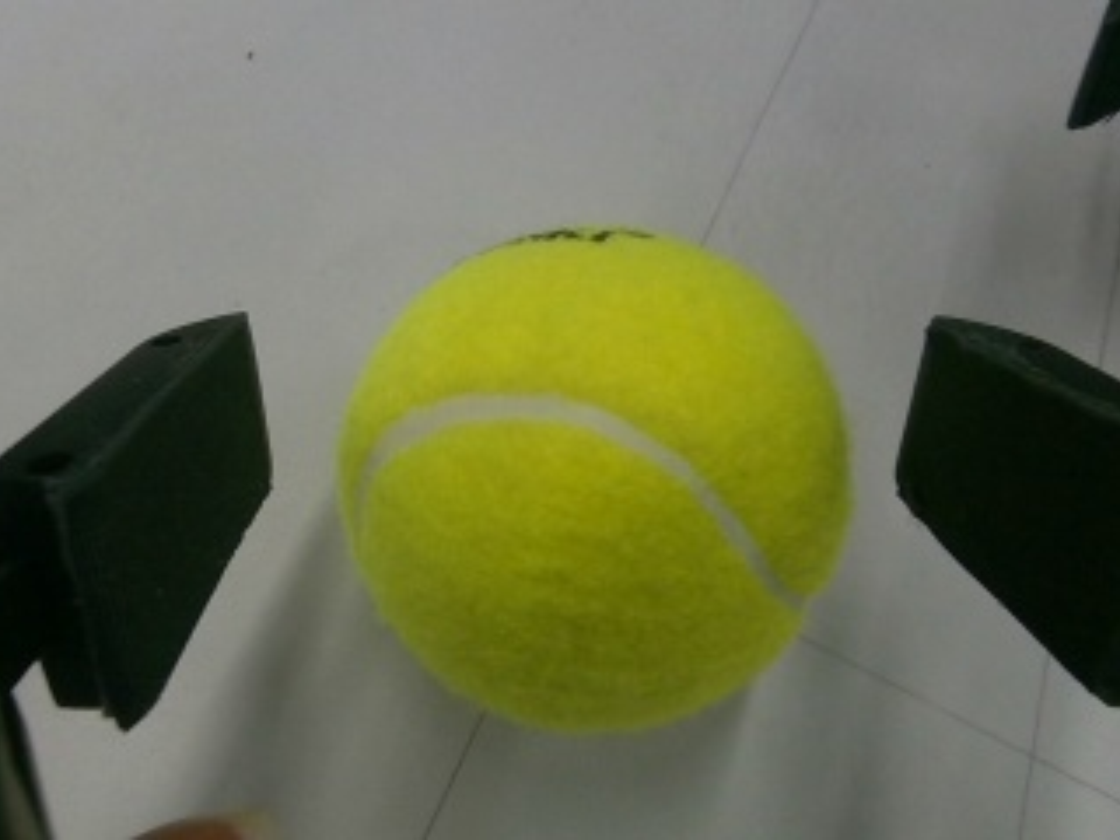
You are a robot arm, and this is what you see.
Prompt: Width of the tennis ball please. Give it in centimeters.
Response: around 5.9 centimetres

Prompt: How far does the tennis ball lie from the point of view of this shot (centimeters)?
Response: around 7.4 centimetres

